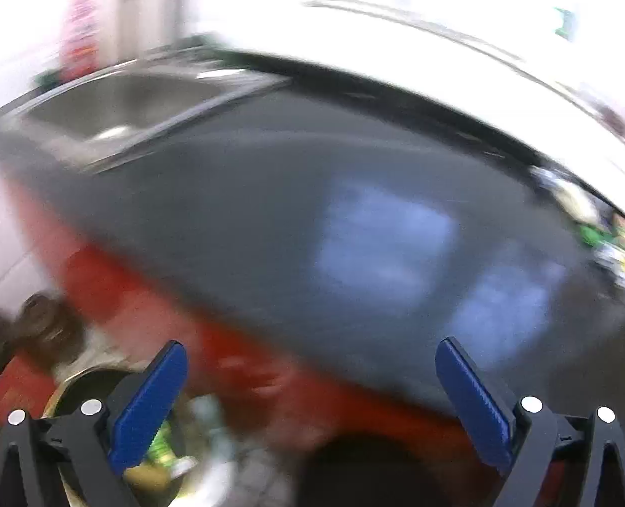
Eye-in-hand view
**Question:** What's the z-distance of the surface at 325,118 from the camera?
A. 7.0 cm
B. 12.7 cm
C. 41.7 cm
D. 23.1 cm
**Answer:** C.

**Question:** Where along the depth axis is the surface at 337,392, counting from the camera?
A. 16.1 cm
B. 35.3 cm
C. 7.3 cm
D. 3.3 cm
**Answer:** A.

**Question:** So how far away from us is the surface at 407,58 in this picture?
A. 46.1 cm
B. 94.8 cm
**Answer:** A.

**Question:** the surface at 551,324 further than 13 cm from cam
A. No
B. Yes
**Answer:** B.

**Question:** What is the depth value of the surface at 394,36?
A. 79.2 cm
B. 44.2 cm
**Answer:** B.

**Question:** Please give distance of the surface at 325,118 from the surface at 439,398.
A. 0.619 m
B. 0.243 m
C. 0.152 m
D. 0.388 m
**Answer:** D.

